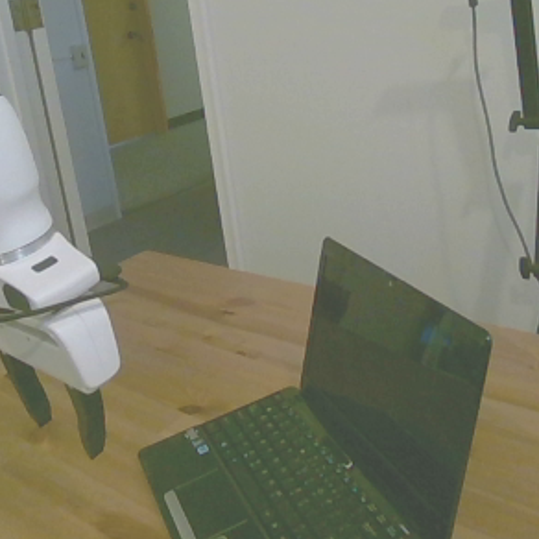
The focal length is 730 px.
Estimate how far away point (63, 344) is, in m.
0.58
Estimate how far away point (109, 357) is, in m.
0.61
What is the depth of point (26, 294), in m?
0.58
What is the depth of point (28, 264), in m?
0.60
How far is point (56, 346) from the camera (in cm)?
60.8
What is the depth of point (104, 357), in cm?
60.4
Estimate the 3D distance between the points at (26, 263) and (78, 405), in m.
0.14
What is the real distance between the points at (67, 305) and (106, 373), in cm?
6.7
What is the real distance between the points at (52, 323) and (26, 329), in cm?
7.1
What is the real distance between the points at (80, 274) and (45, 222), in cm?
6.0
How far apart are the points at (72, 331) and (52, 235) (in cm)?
9.0
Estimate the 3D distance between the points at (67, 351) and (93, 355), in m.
0.02
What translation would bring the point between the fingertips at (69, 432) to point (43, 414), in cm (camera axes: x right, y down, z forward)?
-3.2, -1.0, 2.4
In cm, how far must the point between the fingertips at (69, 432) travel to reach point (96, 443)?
4.9
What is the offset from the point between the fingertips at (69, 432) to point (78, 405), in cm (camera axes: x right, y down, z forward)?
2.5, -4.8, -6.7
